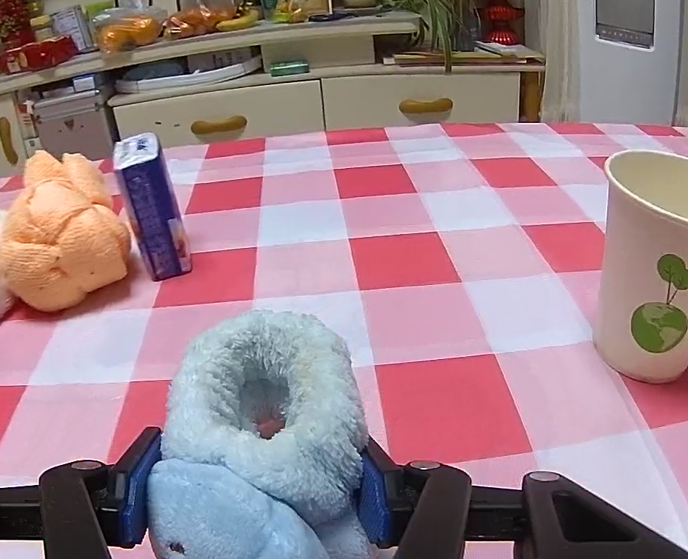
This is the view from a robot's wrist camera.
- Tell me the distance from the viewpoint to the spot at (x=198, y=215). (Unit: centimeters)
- 34.6 centimeters
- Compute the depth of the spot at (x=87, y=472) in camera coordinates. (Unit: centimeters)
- 8.7 centimeters
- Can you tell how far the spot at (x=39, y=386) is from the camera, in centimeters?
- 21.2 centimeters
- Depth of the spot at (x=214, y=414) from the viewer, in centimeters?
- 11.4 centimeters
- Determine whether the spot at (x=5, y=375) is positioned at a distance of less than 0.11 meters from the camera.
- no
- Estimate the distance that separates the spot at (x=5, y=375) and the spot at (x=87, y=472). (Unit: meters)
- 0.172 meters
